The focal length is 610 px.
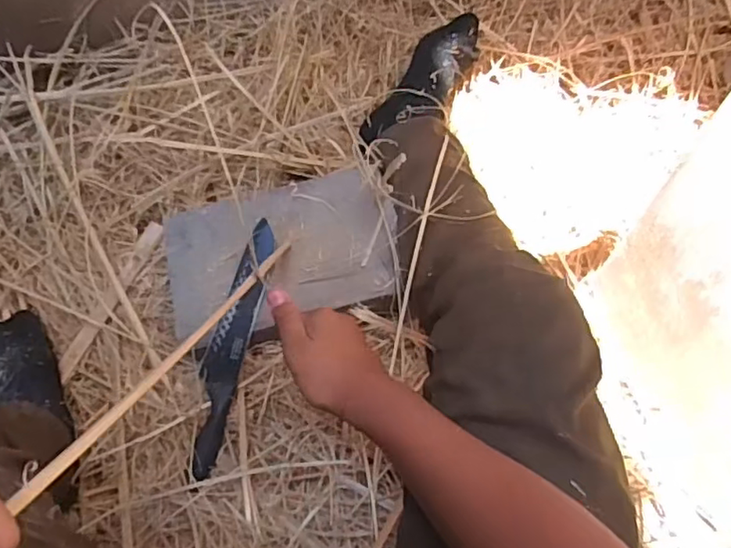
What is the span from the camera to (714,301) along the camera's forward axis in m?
0.601

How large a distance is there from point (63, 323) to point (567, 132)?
0.731 metres

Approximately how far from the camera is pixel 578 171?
2.827 ft

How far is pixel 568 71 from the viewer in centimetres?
89.6

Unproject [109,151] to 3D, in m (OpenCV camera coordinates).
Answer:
(-0.335, -0.161, 0.800)

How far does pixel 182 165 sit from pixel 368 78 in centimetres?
28.7

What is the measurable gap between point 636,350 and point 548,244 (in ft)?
0.595

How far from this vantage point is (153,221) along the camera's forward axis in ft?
2.742

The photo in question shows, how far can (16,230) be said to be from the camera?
2.639ft

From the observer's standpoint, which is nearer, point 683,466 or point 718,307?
point 718,307

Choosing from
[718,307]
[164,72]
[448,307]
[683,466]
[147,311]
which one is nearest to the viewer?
[448,307]

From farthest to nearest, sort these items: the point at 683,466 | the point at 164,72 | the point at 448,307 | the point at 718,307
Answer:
the point at 164,72
the point at 683,466
the point at 718,307
the point at 448,307

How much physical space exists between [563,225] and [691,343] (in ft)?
0.802

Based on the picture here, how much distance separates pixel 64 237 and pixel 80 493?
1.072 feet

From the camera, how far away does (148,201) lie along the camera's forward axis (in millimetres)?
815

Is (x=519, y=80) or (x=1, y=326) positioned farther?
(x=519, y=80)

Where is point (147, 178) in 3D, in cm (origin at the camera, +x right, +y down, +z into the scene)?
(-29.4, -12.9, 82.5)

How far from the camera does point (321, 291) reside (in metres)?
0.683

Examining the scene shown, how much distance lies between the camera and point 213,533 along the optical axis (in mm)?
608

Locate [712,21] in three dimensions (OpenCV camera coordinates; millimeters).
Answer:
(565, -412, 987)

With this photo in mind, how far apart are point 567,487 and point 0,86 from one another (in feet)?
2.795

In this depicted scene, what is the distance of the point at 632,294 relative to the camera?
70.0 cm

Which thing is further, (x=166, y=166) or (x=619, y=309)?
(x=166, y=166)
